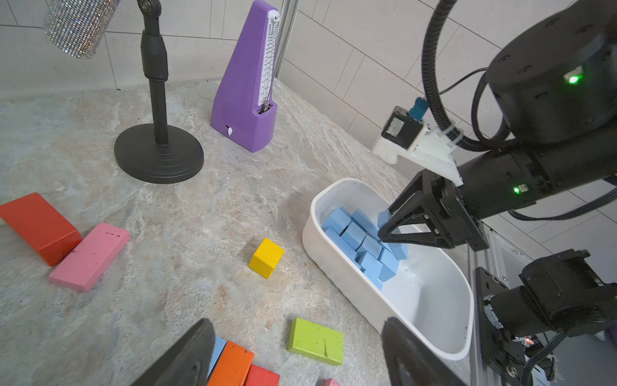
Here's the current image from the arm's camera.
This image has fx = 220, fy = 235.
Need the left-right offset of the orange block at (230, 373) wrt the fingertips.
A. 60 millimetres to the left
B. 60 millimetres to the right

A. 60 millimetres to the left

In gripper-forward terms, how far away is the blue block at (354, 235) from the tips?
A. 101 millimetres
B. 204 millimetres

B. 204 millimetres

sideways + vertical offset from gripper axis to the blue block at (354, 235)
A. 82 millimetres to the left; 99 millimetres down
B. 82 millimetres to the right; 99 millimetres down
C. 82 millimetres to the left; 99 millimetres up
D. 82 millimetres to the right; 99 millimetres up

B. 82 millimetres to the right; 99 millimetres down

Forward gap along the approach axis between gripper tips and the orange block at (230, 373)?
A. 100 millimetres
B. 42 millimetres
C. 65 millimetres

B. 42 millimetres

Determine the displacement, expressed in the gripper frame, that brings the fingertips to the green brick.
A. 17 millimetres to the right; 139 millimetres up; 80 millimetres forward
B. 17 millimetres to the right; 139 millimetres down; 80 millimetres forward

B. 17 millimetres to the right; 139 millimetres down; 80 millimetres forward

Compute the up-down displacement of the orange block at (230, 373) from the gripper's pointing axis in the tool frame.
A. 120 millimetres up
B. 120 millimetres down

B. 120 millimetres down

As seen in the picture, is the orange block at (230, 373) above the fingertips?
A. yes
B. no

B. no

